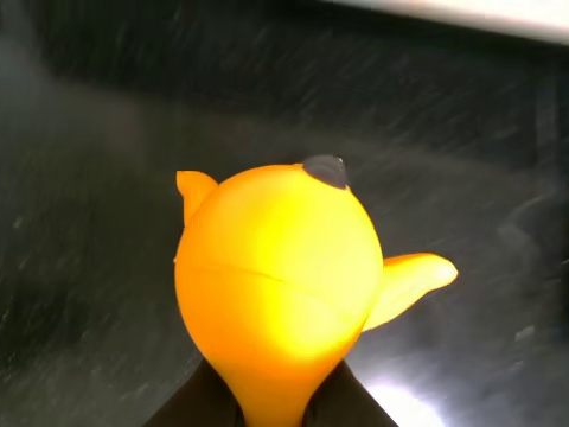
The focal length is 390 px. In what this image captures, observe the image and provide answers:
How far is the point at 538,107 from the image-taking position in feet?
0.829

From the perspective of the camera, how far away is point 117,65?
0.243 metres

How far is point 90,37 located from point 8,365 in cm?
21.1

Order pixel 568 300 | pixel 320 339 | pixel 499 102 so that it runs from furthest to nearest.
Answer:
pixel 499 102 → pixel 568 300 → pixel 320 339

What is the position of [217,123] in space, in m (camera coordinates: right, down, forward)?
(-0.042, -0.056, 0.239)

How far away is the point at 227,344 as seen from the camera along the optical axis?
0.064 meters

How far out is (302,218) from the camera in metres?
0.070

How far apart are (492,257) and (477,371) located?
0.064 meters

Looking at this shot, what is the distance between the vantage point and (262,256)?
66 mm

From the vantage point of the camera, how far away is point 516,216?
9.39 inches

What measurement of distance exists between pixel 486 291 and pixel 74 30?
30.8 cm

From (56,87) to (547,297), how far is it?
325mm

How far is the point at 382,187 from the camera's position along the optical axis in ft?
0.778

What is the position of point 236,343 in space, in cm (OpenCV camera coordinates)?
(-0.8, 2.2, 6.4)

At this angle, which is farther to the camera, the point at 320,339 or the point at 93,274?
the point at 93,274

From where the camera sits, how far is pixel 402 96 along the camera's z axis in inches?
9.82

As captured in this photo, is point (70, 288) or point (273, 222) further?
point (70, 288)

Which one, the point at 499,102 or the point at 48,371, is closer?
the point at 48,371

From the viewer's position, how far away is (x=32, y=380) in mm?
201

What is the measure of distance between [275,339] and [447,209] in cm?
20.1

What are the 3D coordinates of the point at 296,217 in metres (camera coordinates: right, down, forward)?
(0.002, 0.001, 0.070)

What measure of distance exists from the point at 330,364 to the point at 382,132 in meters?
0.200

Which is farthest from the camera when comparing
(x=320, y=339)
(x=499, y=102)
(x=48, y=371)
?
(x=499, y=102)
